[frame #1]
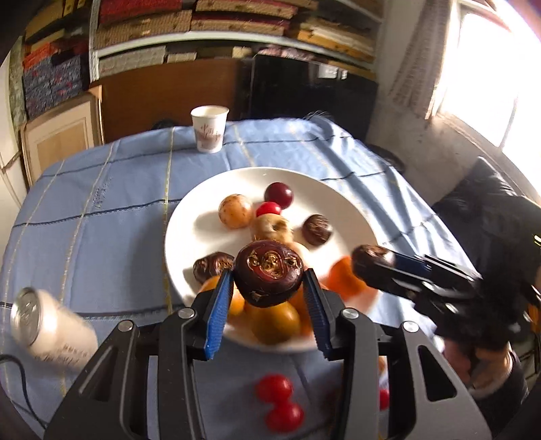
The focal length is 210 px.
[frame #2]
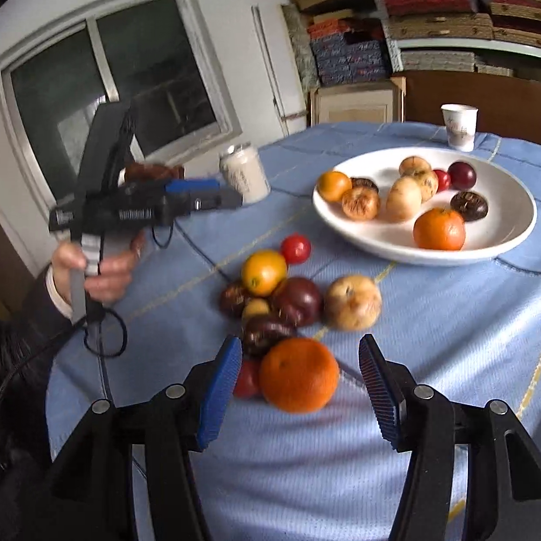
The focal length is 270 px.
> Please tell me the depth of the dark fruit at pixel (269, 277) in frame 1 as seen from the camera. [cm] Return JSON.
{"result_cm": 10.9}
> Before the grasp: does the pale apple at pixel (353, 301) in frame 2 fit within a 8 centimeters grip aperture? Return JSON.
{"result": true}
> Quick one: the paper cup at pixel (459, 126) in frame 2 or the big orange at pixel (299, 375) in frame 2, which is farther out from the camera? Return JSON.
{"result": "paper cup"}
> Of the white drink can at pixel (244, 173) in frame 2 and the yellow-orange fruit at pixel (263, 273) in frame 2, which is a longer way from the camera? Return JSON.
{"result": "white drink can"}
